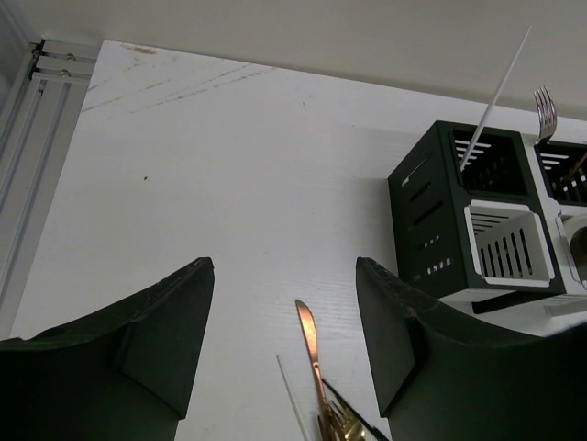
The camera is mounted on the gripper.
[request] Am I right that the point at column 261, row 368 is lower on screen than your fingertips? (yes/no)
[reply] Yes.
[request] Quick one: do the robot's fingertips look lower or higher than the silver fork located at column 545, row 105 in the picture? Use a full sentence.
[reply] In the picture, the robot's fingertips appear lower than the silver fork located at column 545, row 105.
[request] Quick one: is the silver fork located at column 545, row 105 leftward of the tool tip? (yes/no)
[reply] No
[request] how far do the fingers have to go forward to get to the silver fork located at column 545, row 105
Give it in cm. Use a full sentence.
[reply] Only counting the approach direction, the silver fork located at column 545, row 105 is forward of the fingertip plane by 26.5 cm.
